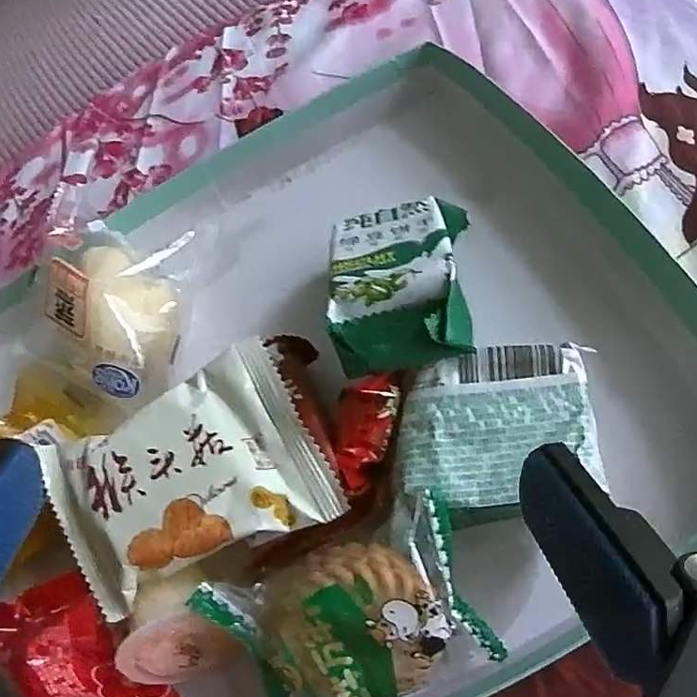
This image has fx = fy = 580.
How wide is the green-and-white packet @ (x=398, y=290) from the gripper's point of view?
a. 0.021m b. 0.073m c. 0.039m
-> c. 0.039m
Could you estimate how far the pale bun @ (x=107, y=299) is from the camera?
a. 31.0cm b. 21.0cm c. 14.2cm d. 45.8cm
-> b. 21.0cm
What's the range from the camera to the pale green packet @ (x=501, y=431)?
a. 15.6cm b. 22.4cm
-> a. 15.6cm
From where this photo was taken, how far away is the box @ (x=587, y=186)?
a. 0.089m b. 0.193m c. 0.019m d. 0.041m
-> b. 0.193m
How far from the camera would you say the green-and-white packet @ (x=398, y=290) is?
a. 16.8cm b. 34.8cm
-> a. 16.8cm
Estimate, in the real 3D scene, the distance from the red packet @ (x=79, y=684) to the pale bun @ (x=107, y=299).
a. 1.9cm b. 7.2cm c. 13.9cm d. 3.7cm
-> c. 13.9cm
